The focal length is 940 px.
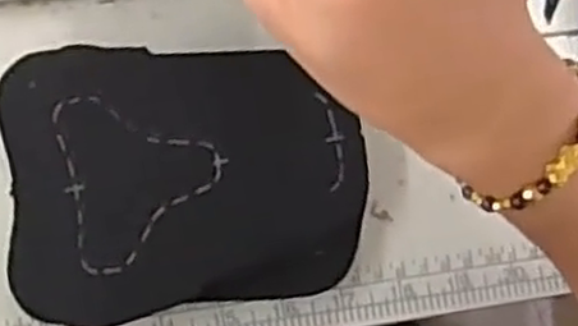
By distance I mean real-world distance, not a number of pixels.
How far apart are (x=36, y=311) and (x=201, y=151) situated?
0.092 metres

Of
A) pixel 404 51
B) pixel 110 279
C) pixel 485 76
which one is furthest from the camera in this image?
pixel 110 279

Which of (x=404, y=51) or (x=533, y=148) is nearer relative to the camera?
(x=404, y=51)

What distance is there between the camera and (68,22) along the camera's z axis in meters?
0.391

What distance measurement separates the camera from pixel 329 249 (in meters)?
0.387

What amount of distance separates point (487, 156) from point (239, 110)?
13.1 cm

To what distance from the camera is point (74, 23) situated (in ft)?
1.282

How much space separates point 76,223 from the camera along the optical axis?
36.9cm

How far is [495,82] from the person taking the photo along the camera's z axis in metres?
0.263

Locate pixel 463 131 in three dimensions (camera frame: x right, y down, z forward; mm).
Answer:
(49, -9, 267)

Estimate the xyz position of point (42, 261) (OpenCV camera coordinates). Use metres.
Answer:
(-0.098, 0.039, 0.373)

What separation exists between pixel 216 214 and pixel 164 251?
2.6cm

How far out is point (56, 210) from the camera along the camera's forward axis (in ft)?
1.215

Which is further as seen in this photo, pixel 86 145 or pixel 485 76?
pixel 86 145

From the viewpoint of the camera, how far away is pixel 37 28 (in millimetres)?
390

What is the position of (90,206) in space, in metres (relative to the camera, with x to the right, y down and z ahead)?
(-0.078, 0.017, 0.368)

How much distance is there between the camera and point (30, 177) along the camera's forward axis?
374mm

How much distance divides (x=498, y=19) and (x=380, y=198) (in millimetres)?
166

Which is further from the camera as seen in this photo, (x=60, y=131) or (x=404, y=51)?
(x=60, y=131)

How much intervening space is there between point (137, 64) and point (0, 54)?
0.061 meters

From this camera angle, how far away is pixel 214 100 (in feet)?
1.241

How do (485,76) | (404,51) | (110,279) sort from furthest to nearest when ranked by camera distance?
(110,279) > (485,76) > (404,51)

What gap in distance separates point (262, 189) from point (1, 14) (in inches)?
5.12
